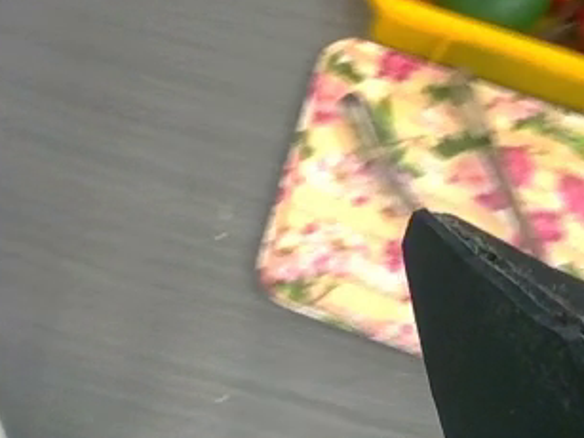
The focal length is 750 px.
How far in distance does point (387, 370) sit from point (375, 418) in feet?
0.098

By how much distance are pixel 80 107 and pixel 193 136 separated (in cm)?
8.0

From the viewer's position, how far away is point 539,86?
1.855 feet

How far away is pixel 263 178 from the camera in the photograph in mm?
510

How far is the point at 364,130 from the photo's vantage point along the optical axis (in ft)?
1.760

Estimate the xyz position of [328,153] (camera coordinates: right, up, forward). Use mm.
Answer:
(24, 46, 525)

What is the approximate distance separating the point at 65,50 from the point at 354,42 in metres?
0.214

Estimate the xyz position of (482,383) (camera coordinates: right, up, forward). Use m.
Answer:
(0.028, -0.024, 0.116)

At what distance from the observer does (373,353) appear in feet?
1.581

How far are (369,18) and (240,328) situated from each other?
0.271 m

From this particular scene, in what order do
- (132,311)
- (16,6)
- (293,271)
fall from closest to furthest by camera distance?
1. (132,311)
2. (293,271)
3. (16,6)

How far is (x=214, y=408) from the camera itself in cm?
44.7

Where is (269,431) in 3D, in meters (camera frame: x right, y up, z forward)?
(-0.014, -0.122, 0.450)

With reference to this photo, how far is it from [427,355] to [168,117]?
39.8 cm

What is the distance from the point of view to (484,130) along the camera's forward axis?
554 millimetres

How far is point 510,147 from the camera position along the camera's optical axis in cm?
56.0

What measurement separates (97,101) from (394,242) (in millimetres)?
223

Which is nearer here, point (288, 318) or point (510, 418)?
point (510, 418)

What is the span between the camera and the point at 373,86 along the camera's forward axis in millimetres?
556

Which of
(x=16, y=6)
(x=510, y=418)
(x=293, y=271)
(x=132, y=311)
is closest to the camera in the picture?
(x=510, y=418)

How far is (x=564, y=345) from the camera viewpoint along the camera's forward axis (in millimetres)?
91

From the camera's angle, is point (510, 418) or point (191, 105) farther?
point (191, 105)

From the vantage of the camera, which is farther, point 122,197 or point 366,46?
point 366,46
